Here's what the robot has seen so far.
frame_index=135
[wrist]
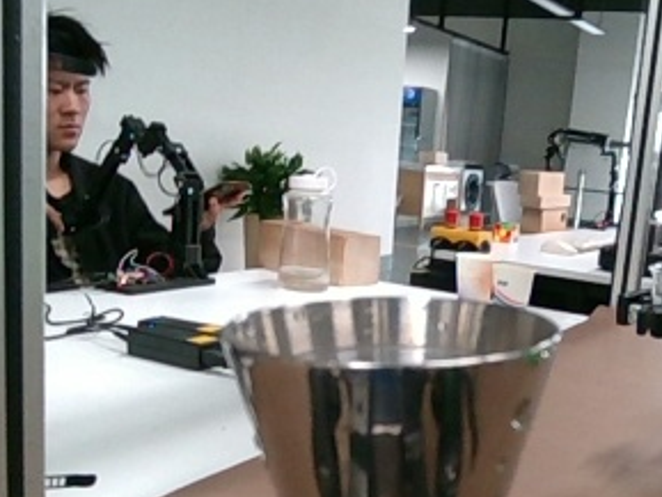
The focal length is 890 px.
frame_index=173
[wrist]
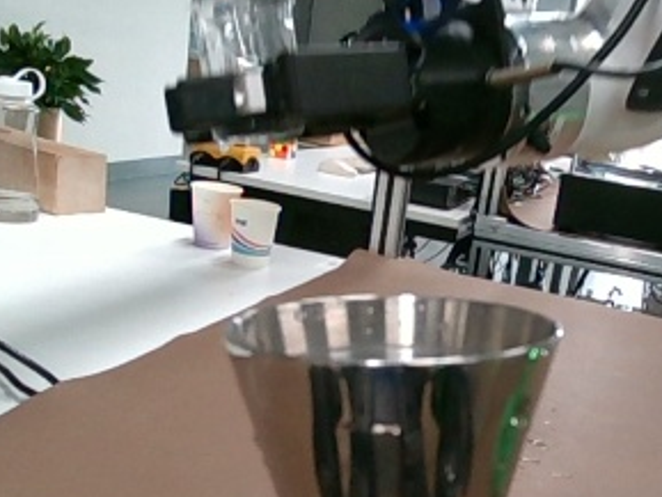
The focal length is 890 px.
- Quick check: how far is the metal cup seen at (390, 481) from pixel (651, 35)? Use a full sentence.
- The direct distance between the metal cup seen at (390, 481) and pixel (651, 35) works out to 41.3 cm.
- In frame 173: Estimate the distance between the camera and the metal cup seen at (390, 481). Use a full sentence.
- The camera depth at the metal cup seen at (390, 481) is 10.6 cm.
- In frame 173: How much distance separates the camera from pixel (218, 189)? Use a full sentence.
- Seen from the camera, pixel (218, 189) lies at a depth of 131.8 cm.
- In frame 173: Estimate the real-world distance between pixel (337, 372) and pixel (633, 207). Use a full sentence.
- The 3D distance between pixel (337, 372) and pixel (633, 207) comes to 185.2 cm.
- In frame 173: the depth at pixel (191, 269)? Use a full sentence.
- From the look of it, pixel (191, 269) is 120.6 cm from the camera.
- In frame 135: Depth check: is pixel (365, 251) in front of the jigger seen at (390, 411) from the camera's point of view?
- No
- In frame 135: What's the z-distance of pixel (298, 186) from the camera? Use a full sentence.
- Pixel (298, 186) sits 156.1 cm from the camera.
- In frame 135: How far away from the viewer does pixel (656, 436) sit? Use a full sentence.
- The depth of pixel (656, 436) is 80.1 cm.
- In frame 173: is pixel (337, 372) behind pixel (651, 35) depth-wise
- No
